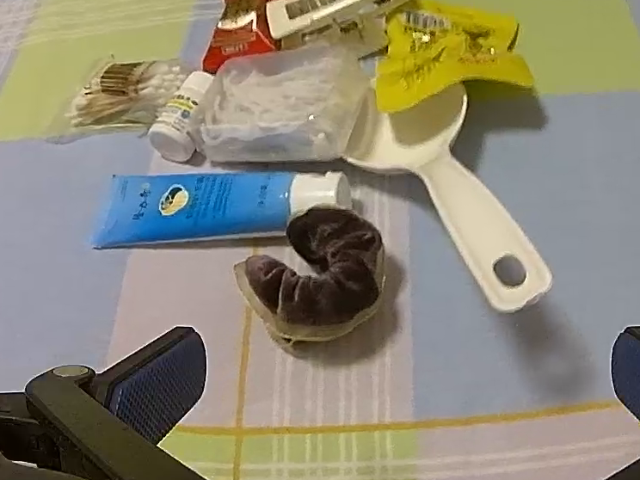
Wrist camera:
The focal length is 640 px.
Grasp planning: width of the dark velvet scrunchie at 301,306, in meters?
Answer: 0.059
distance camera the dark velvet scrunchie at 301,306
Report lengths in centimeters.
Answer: 24.6
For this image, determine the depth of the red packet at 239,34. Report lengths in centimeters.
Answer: 36.7
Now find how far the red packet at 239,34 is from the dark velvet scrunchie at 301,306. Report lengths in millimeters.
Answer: 191
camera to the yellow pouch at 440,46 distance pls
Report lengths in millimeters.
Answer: 339
